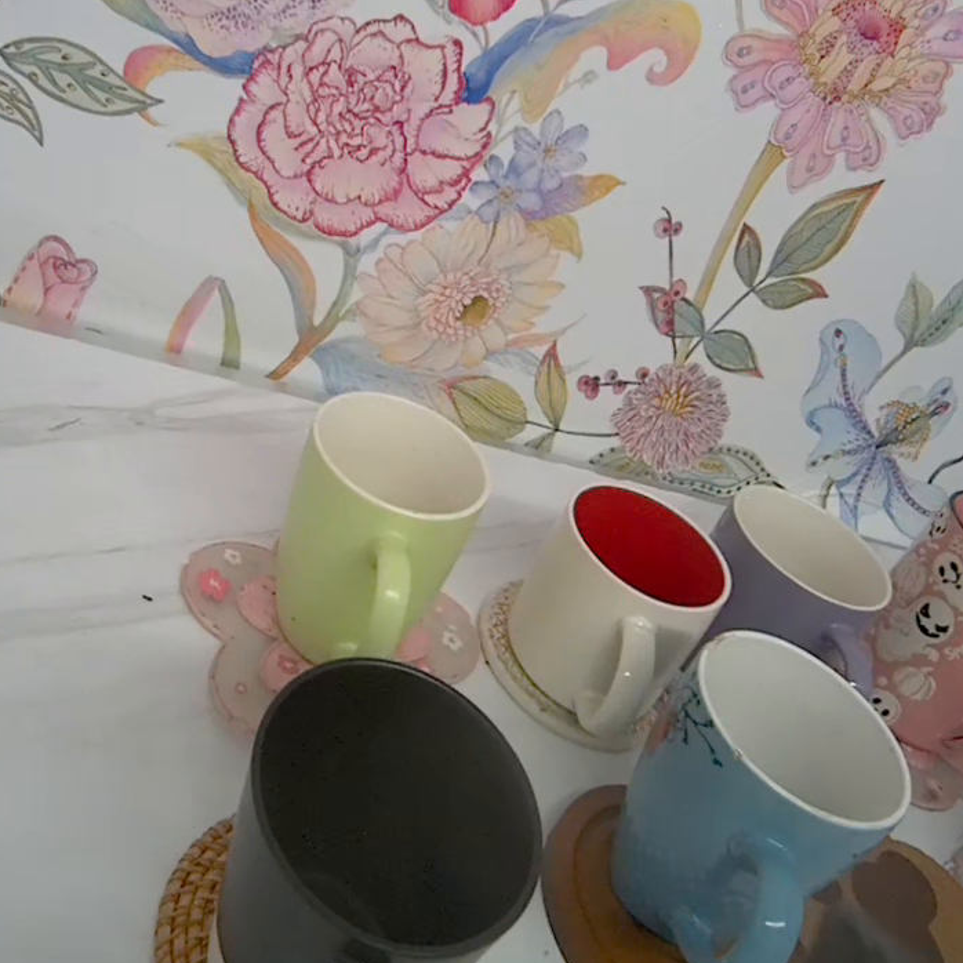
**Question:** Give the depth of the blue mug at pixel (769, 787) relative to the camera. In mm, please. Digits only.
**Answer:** 313

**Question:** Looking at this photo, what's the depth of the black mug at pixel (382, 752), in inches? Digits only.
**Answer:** 12.3

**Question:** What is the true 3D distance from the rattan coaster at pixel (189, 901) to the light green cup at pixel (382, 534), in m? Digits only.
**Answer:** 0.145

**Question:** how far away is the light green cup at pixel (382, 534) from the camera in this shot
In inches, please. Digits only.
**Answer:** 14.9

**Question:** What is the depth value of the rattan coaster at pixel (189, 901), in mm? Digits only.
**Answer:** 332

